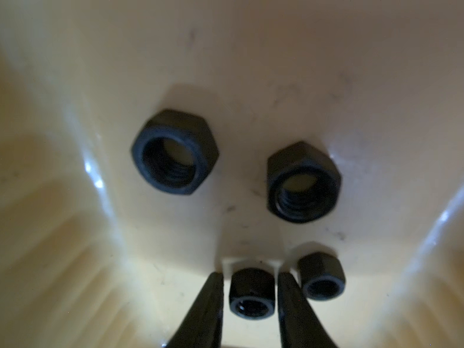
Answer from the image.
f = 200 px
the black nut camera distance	3 inches
